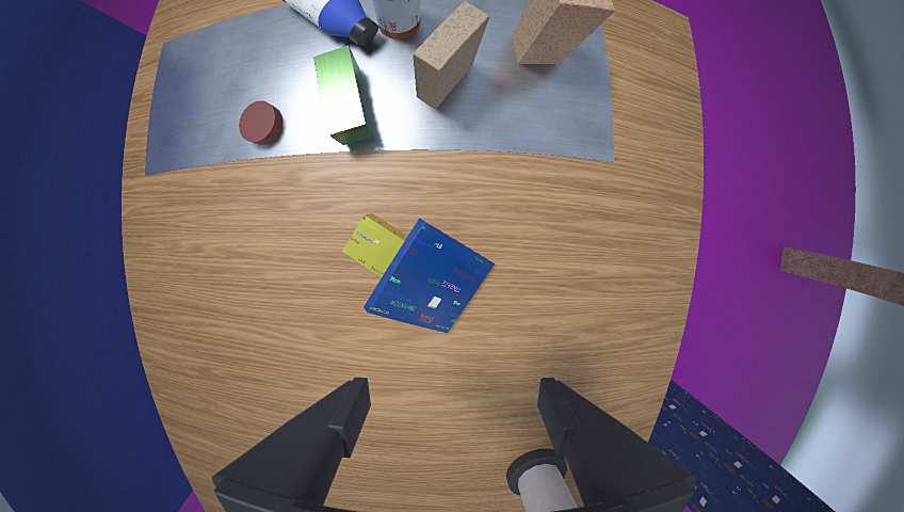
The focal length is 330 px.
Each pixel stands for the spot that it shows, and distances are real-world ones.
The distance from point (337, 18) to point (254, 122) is 14 cm.
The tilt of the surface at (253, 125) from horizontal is 0 degrees.
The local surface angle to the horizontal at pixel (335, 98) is 0 degrees.
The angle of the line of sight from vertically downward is 10 degrees.
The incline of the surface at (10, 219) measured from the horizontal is 90 degrees.
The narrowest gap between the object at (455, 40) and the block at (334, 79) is 5 cm.
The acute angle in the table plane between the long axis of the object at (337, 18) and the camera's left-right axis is 43 degrees.
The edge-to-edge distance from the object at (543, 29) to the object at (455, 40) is 5 cm.
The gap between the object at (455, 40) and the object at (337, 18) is 8 cm.
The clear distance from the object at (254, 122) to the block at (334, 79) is 6 cm.
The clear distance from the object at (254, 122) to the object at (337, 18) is 10 cm.
